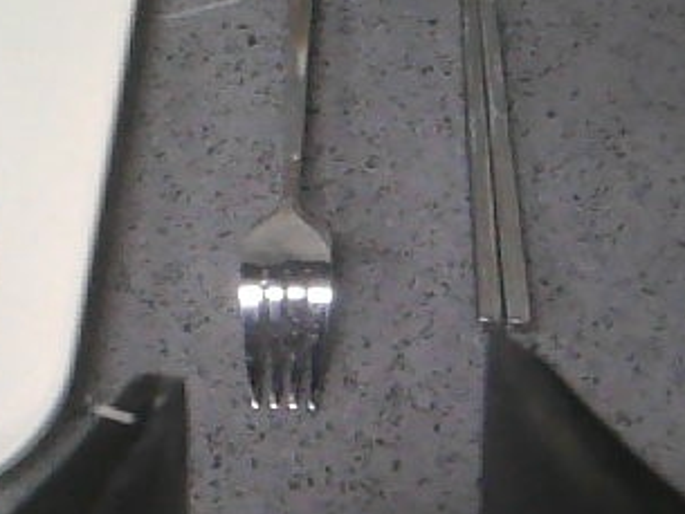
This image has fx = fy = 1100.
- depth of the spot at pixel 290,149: 317 millimeters.
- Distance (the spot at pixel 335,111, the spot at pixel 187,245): 60 millimeters.
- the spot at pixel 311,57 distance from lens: 334 millimeters.
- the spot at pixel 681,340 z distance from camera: 291 millimeters.
